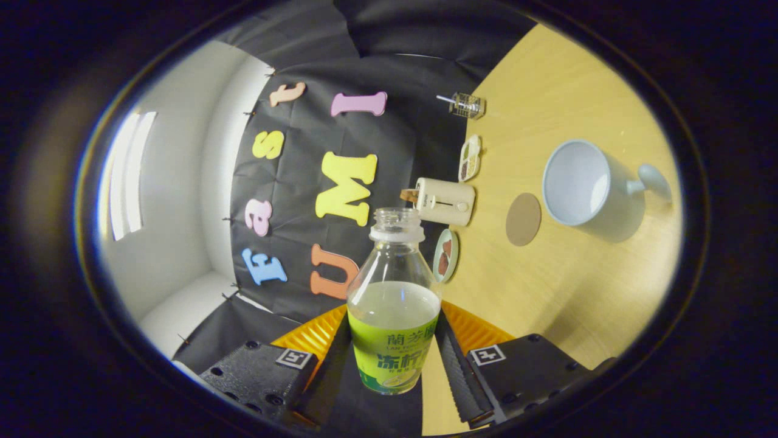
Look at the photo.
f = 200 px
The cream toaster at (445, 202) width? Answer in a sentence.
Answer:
The width of the cream toaster at (445, 202) is 6 inches.
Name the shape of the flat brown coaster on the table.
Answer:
Round
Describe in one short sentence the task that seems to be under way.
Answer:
The gripper is holding an open drink bottle, perhaps to pour it into the cup.
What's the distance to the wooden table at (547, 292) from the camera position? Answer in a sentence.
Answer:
The distance from the camera to the wooden table at (547, 292) is 8 inches.
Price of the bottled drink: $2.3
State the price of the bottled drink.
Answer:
$2.3
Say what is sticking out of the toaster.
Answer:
A piece of bread
